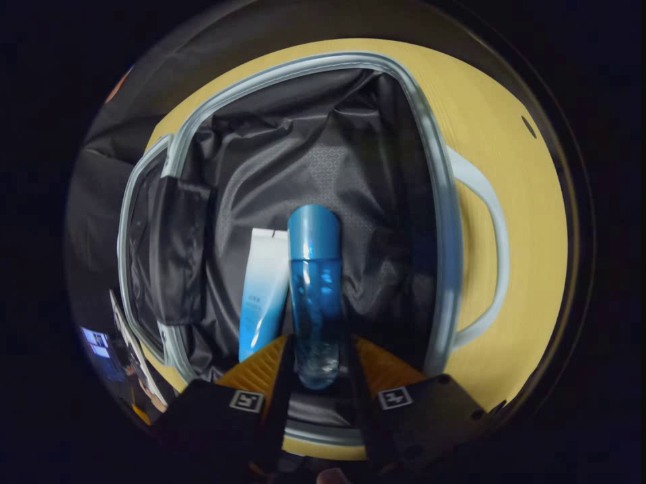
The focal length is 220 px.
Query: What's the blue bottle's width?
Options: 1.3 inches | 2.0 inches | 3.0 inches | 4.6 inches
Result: 1.3 inches
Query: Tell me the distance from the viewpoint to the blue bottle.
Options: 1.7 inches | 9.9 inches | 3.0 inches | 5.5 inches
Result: 5.5 inches
